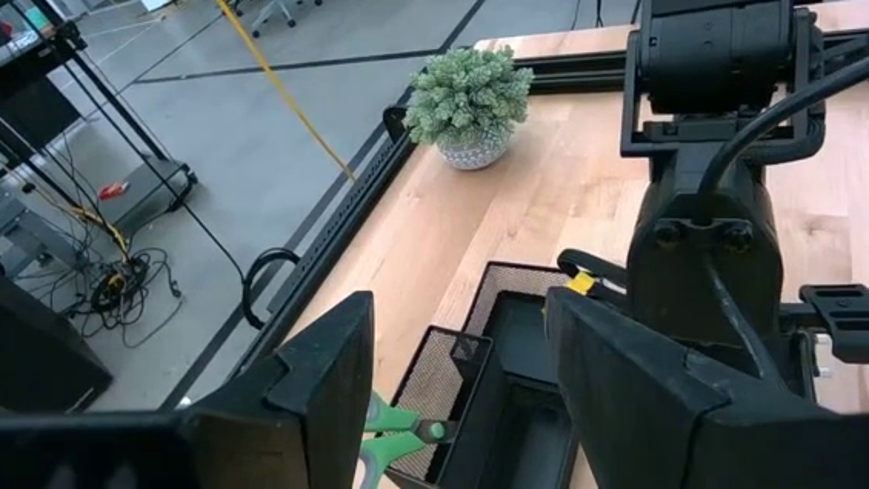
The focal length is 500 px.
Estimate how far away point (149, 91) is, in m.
4.50
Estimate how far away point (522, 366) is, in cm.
42.3
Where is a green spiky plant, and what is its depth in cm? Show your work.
Pixel: (472, 88)
Endpoints: (413, 98), (527, 95)
Size in the image = √((527 − 413)² + (98 − 95)²) = 114 px
Real size ≈ 13.3 cm
Depth = focal length × real size ÷ size in the image = 500 × 13.3 ÷ 114 = 58.3 cm
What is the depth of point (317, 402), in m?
0.06
